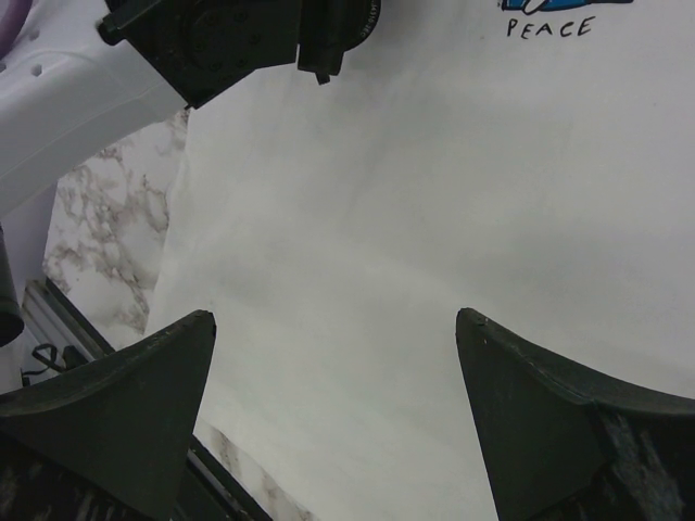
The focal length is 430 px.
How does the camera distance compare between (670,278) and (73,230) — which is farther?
(73,230)

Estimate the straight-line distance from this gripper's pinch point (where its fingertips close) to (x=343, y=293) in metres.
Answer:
0.176

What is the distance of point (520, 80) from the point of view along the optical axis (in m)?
0.255

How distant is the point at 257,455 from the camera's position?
372mm

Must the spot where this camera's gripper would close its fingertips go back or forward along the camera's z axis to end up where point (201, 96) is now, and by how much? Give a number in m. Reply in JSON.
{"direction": "forward", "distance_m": 0.073}

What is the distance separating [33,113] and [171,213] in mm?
277

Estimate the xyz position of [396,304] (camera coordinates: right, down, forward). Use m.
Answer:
(0.032, 0.029, 0.298)

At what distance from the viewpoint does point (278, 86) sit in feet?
1.230

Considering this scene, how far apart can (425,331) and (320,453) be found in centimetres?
13.5

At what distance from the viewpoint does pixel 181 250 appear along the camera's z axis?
451 millimetres

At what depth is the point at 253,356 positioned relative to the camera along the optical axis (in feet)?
1.248

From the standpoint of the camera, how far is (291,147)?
0.363 meters

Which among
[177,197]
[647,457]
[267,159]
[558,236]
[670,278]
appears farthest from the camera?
[177,197]

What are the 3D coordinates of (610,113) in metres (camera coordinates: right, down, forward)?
(0.140, -0.080, 0.226)

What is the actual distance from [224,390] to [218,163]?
0.220 m

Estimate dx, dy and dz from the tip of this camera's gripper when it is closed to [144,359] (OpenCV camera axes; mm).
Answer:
(-42, 3, -50)

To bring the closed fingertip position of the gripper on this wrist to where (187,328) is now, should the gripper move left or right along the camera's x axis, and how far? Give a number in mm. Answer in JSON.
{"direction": "left", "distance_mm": 42}

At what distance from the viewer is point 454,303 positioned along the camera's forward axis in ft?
0.897

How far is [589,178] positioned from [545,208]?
0.027 metres

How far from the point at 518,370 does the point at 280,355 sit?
28.9 cm

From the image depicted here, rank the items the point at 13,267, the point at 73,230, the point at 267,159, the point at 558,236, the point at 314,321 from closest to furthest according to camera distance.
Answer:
the point at 558,236 < the point at 314,321 < the point at 267,159 < the point at 73,230 < the point at 13,267

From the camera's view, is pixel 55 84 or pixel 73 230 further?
pixel 73 230

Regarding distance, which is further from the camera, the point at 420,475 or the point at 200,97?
the point at 420,475

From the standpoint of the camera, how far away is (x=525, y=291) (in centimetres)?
24.9

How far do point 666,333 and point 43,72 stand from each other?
31.6cm

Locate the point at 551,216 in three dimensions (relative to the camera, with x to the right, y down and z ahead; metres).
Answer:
(0.115, -0.026, 0.242)

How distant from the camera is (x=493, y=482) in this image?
0.366 feet
